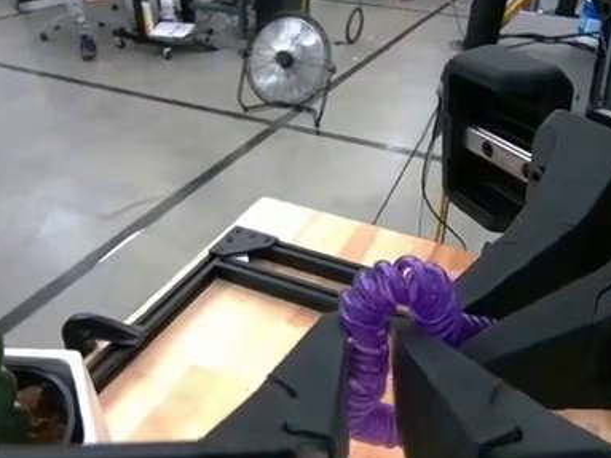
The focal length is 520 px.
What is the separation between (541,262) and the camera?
120 mm

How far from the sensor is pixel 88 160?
2.81 metres

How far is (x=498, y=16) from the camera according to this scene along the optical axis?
70.3cm

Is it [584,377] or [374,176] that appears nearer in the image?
[584,377]

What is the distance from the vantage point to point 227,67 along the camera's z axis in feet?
13.36

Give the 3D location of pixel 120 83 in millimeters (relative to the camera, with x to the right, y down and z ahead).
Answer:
(-1303, -1025, 3750)

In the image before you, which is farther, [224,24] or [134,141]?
[224,24]

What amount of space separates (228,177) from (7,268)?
3.498ft

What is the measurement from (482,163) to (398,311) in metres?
0.11

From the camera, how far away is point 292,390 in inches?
2.81

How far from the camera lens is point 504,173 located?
18.8cm

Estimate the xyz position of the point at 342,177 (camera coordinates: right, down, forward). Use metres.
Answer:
(0.193, -0.261, 2.666)

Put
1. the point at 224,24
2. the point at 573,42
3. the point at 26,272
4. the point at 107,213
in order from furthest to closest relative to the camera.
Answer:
the point at 224,24, the point at 107,213, the point at 26,272, the point at 573,42

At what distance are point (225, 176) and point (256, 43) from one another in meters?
0.97

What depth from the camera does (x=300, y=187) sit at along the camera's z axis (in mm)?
2585

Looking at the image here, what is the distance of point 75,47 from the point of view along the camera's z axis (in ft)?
14.57

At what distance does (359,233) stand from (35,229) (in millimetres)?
2024

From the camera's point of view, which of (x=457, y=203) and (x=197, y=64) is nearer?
(x=457, y=203)

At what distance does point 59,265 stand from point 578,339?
87.81 inches

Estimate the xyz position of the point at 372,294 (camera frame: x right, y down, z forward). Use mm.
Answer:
(14, 13, 103)

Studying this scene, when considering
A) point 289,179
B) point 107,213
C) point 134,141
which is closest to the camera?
point 107,213

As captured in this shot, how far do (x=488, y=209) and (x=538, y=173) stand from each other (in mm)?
61

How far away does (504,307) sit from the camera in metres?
0.12
